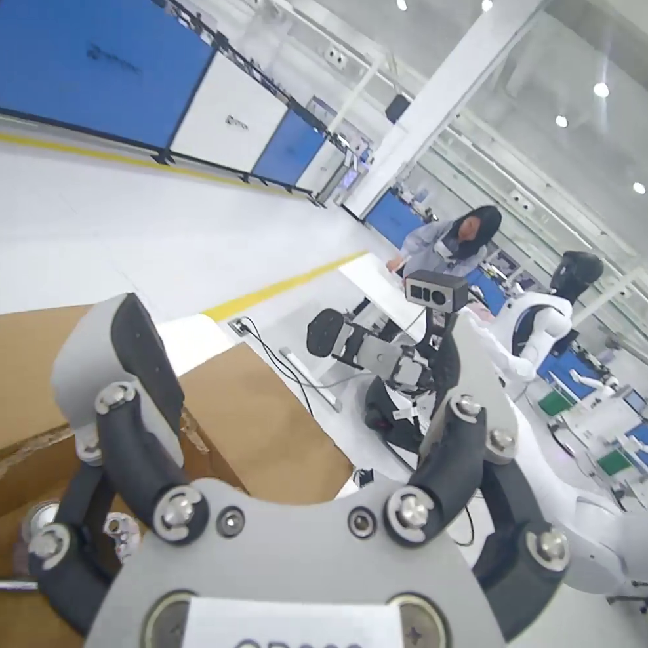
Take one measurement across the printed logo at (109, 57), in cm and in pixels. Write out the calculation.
Physical span ≈ 30.2 cm
Opposite edges: (87, 49), (135, 66)
Span in the image = √((135 − 87)² + (66 − 49)²) = 51 px
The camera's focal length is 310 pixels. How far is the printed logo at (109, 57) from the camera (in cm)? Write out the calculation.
Distance = focal length × physical span / span in the image = 310 × 30.2 / 51 = 183.6 cm
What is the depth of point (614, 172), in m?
6.320
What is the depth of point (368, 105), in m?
7.344
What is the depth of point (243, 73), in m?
2.758
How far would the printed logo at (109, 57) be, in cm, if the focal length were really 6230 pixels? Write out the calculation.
Distance = focal length × physical span / span in the image = 6230 × 30.2 / 51 = 3689.1 cm
